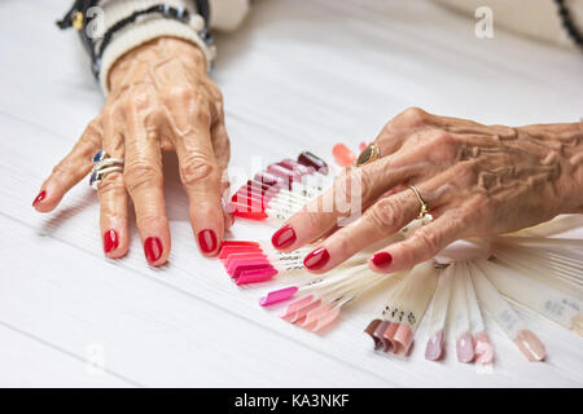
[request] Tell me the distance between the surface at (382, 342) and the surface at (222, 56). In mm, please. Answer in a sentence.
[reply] Between the surface at (382, 342) and the surface at (222, 56), the distance is 282 millimetres.
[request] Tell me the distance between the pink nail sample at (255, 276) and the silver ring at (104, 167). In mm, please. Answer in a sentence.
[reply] Between the pink nail sample at (255, 276) and the silver ring at (104, 167), the distance is 111 millimetres.
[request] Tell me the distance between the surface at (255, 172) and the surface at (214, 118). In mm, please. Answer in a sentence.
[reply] Between the surface at (255, 172) and the surface at (214, 118), the distance is 41 millimetres.
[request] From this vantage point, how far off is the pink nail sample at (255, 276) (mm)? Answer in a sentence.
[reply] The photo places the pink nail sample at (255, 276) at a depth of 492 millimetres.
